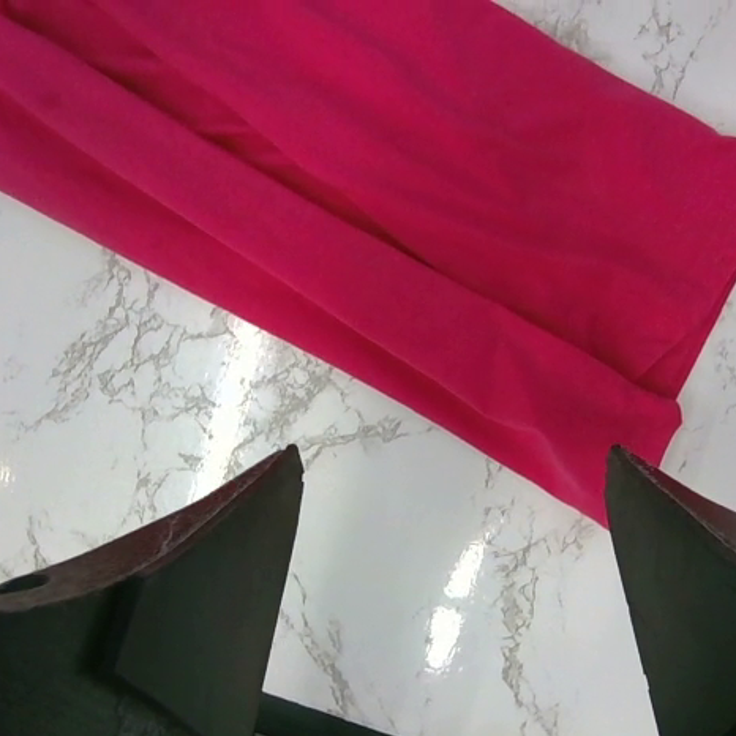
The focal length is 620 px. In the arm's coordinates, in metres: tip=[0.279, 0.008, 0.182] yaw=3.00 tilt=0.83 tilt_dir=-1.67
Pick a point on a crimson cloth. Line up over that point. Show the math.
Crimson cloth: pixel (408, 185)
Going straight down, the gripper lands at: (470, 411)
Error right in the image: about -0.029 m
Error up in the image: about 0.110 m
Image right, in the arm's axes = (cos(yaw), sin(yaw)) = (cos(3.00), sin(3.00)) = (-0.990, 0.141)
Image up, in the arm's axes = (-sin(yaw), cos(yaw)) = (-0.141, -0.990)
Move = error right * image right + error up * image up = -0.029 * (-0.990, 0.141) + 0.110 * (-0.141, -0.990) = (0.013, -0.113) m
New position = tip + move = (0.279, 0.008) + (0.013, -0.113) = (0.292, -0.105) m
Distance to move = sqrt(0.013^2 + (-0.113)^2) = 0.114 m
Lined up before the move (within 0.02 m)? 0.114 >= 0.02, so no
